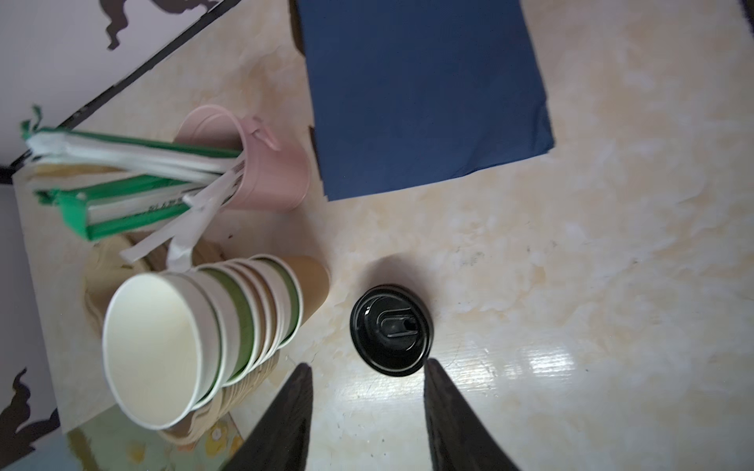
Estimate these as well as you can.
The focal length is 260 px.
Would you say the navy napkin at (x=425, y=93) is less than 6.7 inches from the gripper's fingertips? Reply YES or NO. NO.
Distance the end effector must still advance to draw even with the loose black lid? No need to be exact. 6 inches.
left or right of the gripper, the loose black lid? Right.
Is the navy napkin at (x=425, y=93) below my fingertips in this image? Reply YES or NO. NO.
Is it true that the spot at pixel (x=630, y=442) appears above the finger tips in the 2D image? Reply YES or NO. NO.
